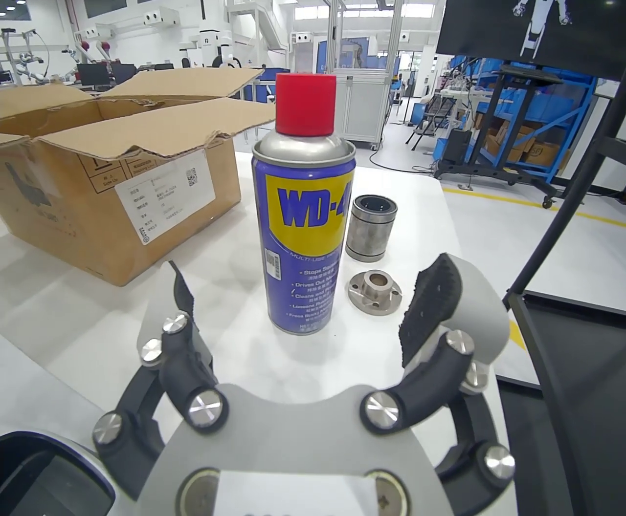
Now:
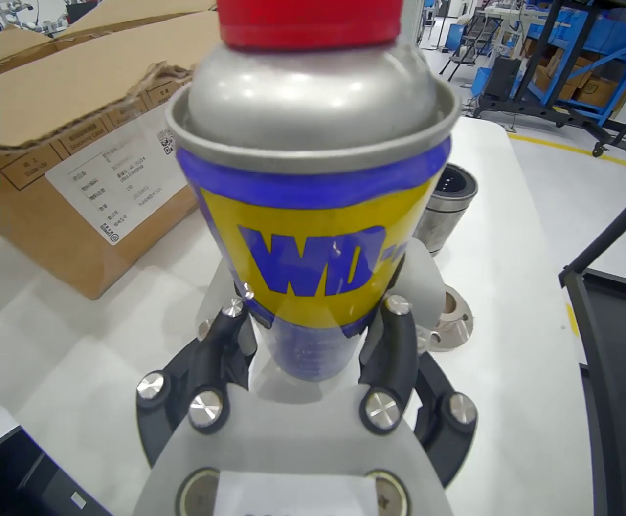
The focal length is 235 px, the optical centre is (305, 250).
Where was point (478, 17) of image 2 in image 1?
[436, 97]
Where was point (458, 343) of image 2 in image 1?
[391, 310]
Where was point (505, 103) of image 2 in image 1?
[461, 167]
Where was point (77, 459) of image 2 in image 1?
[102, 392]
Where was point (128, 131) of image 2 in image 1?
[168, 167]
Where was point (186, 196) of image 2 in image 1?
[198, 218]
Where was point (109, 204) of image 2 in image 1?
[148, 214]
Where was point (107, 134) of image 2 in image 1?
[156, 167]
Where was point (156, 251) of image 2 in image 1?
[171, 256]
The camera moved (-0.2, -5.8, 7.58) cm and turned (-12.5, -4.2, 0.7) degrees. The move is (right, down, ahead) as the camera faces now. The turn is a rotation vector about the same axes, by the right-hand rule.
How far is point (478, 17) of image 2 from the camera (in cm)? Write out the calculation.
Same point in image 1: (436, 97)
Lens distortion: too large to triangulate
Estimated depth ≈ 239.3 cm
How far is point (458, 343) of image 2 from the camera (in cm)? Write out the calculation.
Same point in image 1: (391, 310)
Lens distortion: too large to triangulate
Estimated depth ≈ 15.5 cm
